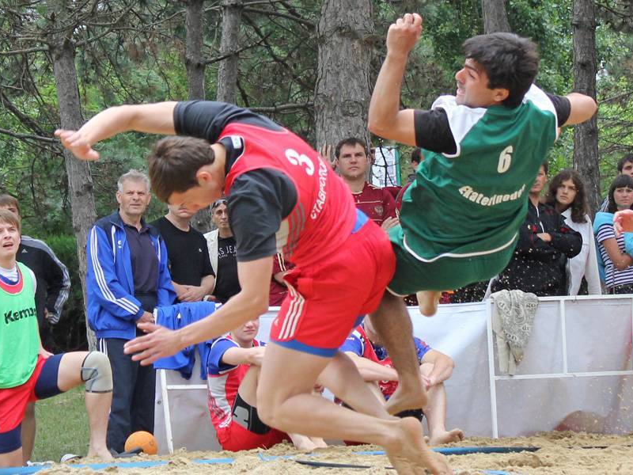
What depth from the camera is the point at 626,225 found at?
8677 mm

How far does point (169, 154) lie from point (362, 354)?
567 centimetres

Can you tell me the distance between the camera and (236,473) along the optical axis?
963 centimetres

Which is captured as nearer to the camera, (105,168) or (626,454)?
(626,454)

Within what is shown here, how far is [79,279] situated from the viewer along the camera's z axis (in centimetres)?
3271

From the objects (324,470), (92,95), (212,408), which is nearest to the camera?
(324,470)

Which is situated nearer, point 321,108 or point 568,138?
point 321,108

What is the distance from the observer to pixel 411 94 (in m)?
25.6

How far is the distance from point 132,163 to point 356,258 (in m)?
24.3

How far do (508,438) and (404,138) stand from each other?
569 centimetres

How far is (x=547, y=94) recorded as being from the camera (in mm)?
8165

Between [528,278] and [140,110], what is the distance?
21.6ft

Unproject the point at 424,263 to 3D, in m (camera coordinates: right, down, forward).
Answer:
(0.49, 0.12, 7.97)

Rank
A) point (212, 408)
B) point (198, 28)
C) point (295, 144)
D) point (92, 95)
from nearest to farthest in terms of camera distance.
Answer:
point (295, 144)
point (212, 408)
point (198, 28)
point (92, 95)

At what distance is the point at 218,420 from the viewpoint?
12135mm

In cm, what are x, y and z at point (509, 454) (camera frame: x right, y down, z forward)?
(117, 131, 1058)

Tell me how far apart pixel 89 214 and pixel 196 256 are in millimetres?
8089

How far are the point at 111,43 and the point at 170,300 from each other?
1341 centimetres

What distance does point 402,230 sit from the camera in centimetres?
815

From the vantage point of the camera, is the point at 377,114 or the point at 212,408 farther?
the point at 212,408

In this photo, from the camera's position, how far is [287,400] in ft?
24.7

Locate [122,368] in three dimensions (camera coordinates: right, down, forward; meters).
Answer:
(-1.41, 0.95, 12.65)

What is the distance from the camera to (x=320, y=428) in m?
7.57
